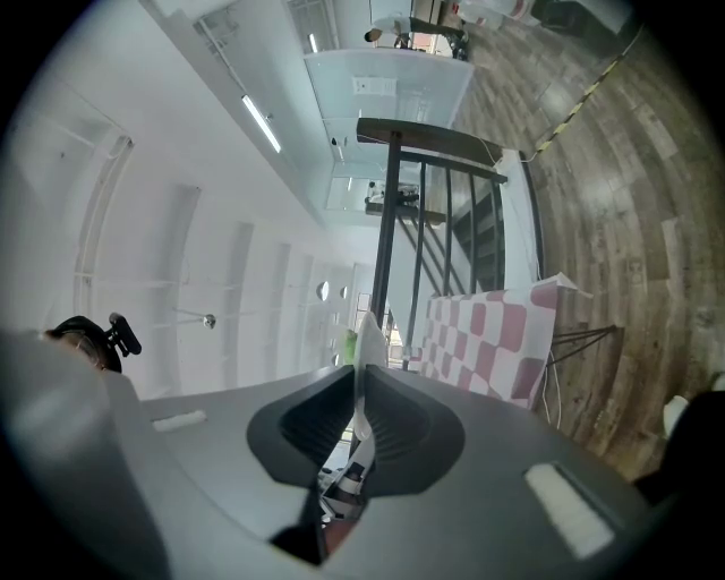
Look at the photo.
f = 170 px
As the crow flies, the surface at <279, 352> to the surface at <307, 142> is 5.5m.
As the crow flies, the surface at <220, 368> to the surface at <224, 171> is 3.5m.
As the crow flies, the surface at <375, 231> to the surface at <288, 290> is 3.1m.
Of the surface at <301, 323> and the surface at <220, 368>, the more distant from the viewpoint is the surface at <301, 323>.
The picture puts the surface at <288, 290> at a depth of 4.9m.
